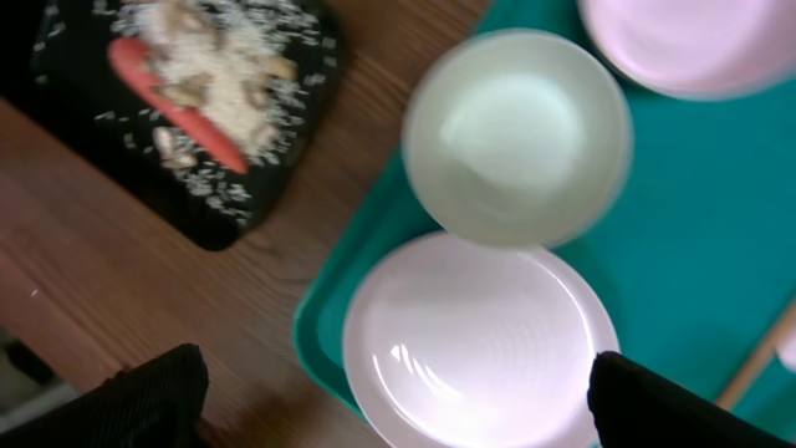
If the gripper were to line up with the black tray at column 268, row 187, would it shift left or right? left
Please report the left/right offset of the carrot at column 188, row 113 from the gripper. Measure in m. left 0.154 m
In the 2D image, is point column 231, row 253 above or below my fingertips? above
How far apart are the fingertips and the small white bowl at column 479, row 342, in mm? 211 mm
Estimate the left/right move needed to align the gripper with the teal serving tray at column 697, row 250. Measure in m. right 0.188 m
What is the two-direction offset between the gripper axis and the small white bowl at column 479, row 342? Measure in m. right 0.058 m, down 0.133 m
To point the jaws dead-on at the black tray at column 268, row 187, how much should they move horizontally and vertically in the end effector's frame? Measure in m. left 0.100 m, down 0.038 m
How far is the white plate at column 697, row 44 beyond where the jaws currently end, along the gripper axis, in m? 0.182 m
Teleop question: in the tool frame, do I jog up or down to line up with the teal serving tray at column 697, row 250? down
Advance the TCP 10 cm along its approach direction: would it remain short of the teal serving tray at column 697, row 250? yes
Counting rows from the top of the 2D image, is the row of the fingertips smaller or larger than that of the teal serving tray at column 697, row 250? larger
